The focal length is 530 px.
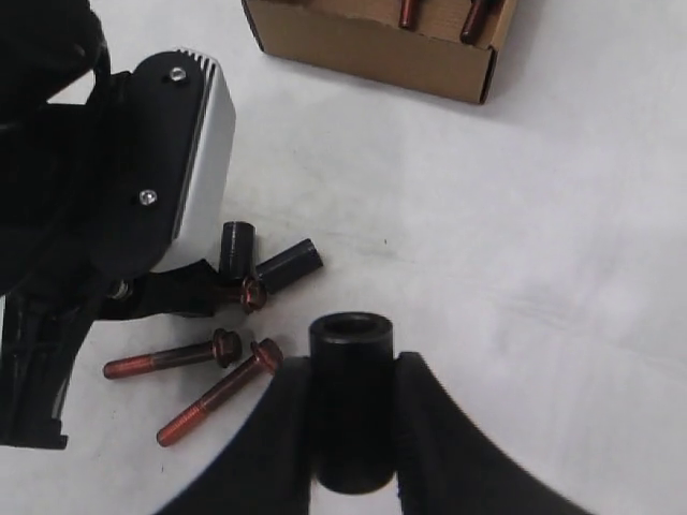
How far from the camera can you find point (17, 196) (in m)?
0.146

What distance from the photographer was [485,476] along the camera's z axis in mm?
70

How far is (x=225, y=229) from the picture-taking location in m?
0.293

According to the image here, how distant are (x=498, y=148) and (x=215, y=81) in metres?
0.182

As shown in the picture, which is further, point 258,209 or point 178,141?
point 258,209

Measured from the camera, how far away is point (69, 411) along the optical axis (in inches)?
10.88

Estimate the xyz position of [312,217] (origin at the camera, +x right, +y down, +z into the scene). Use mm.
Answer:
(-19, -10, 297)

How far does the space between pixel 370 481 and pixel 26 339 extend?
0.131 metres

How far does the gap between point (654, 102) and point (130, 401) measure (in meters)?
0.324

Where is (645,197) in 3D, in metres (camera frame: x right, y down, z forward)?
(0.154, -0.019, 0.274)

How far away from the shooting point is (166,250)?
15.1 cm

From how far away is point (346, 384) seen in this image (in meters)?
0.103

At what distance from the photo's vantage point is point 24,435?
0.174 m

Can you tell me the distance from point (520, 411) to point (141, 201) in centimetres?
19.4

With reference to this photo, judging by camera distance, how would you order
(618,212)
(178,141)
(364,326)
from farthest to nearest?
(618,212) > (178,141) > (364,326)

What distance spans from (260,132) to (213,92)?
15.4cm

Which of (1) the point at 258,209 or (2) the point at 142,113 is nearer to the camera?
(2) the point at 142,113

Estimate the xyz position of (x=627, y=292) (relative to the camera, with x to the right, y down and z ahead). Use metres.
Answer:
(0.137, 0.028, 0.259)

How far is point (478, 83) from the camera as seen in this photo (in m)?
0.299

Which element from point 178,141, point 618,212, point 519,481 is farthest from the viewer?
point 618,212

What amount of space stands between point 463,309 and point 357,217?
0.076 metres

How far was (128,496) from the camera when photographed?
0.259m

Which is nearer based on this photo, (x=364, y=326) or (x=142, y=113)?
(x=364, y=326)
